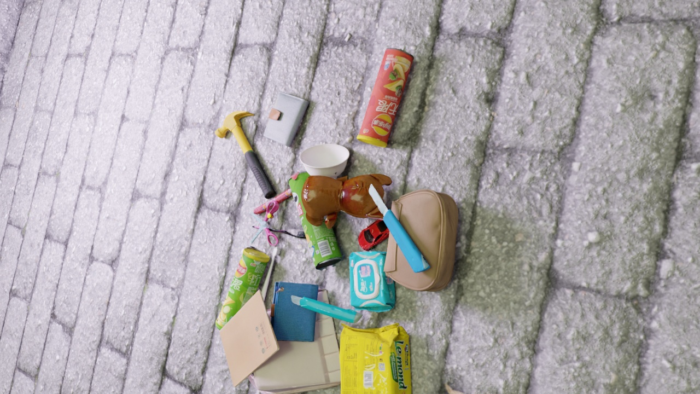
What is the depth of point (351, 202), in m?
1.054
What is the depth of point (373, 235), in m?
1.109
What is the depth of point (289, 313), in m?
1.138
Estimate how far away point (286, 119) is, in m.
1.308
